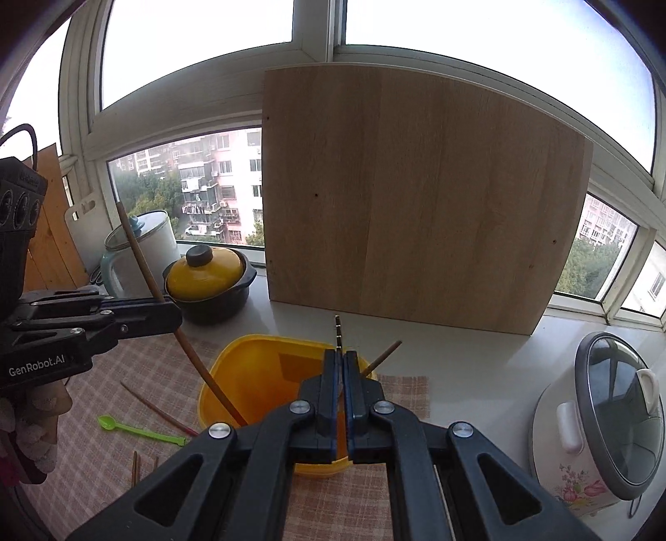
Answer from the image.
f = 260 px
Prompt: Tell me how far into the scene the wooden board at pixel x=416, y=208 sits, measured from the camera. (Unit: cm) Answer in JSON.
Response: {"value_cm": 34.9}

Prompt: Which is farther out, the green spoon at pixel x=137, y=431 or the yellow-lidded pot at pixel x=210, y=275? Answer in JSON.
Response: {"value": "yellow-lidded pot"}

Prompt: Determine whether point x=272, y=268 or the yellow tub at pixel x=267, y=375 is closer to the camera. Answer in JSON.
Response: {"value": "yellow tub at pixel x=267, y=375"}

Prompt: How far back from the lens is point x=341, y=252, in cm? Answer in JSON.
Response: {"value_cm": 40.9}

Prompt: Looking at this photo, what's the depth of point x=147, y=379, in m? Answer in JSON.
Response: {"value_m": 0.322}

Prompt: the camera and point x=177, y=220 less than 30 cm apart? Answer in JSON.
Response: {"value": false}

